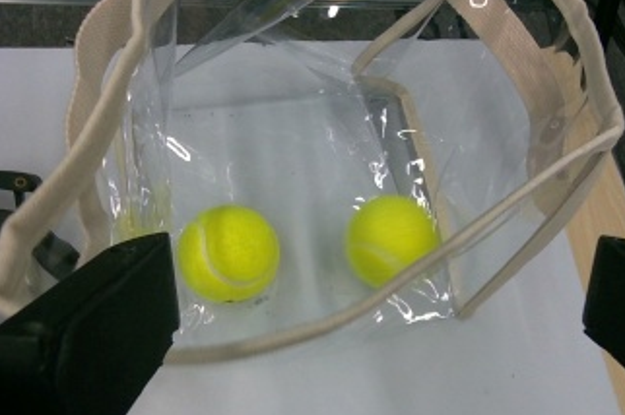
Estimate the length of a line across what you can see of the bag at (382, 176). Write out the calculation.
Physical size ≈ 19.8 cm
Edge pixels: (51, 176), (594, 176)
Size in the image = 594 - 51 = 543 px
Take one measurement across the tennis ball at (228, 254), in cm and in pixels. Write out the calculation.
Physical size ≈ 6.2 cm
Edge pixels: (228, 206), (228, 301)
Size in the image = 301 - 206 = 95 px
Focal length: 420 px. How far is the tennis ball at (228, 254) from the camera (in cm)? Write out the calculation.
Depth = focal length * physical size / size in the image = 420 * 6.2 / 95 = 27.4 cm
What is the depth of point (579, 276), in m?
0.379
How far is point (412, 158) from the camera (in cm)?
37.3
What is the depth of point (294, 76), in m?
0.372
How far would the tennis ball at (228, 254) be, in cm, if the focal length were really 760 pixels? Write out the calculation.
Depth = focal length * physical size / size in the image = 760 * 6.2 / 95 = 49.6 cm
